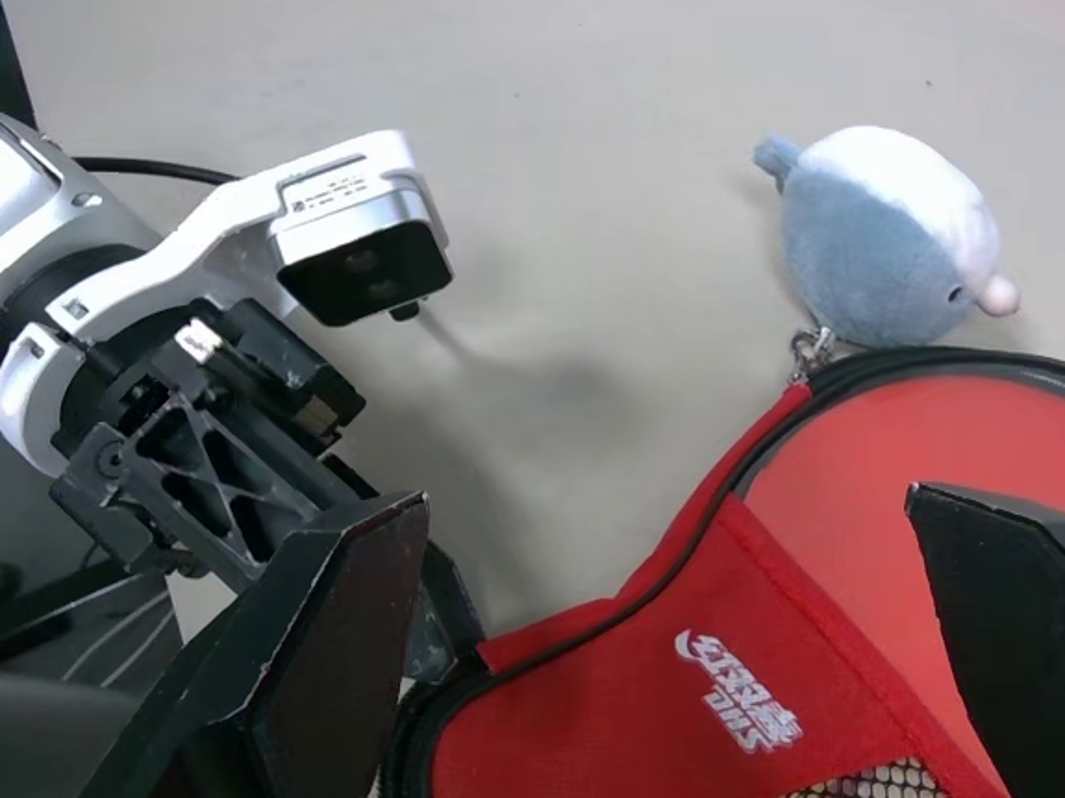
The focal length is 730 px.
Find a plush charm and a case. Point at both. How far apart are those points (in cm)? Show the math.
Plush charm: at (888, 234), depth ≈ 21.3 cm
Case: at (815, 680), depth ≈ 18.4 cm
Offset across the image ≈ 12.5 cm
Depth offset = 21.3 − 18.4 = 2.9 cm
Total distance = √(offset across the image² + depth offset²) = √(12.5² + 2.9²) = 12.8 cm
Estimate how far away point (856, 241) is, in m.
0.221
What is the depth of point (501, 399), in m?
0.243
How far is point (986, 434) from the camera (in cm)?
22.5
